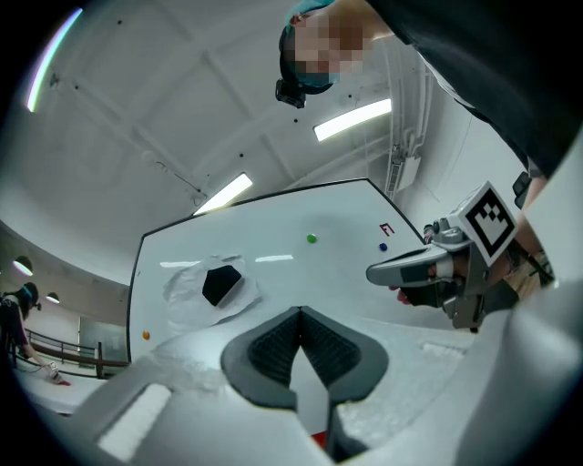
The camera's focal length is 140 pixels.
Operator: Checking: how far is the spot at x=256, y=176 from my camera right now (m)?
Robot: 2.434 meters
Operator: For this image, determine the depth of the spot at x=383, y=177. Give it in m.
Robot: 3.076 meters
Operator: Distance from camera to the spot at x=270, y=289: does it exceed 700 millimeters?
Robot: no
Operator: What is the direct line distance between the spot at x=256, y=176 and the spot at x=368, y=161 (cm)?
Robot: 227.0 centimeters
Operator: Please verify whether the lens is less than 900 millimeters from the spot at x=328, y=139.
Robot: no
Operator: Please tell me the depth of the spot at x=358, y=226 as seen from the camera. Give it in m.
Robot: 0.489 meters
